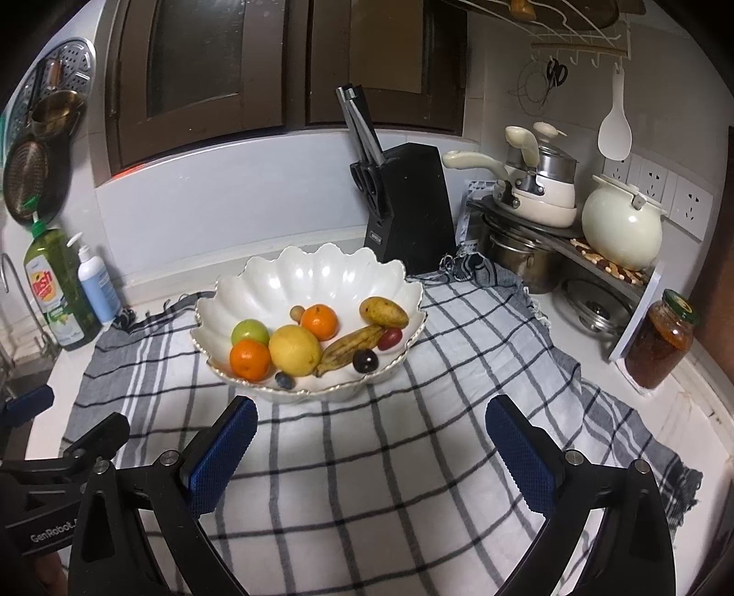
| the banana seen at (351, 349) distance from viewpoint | 0.313 m. |
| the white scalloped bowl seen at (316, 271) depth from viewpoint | 0.434 m. |
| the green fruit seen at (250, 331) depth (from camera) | 0.303 m. |
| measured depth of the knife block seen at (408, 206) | 0.416 m. |
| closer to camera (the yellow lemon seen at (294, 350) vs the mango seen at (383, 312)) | The yellow lemon. |
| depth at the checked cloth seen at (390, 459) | 0.242 m. |
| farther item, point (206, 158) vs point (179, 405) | Point (206, 158). |
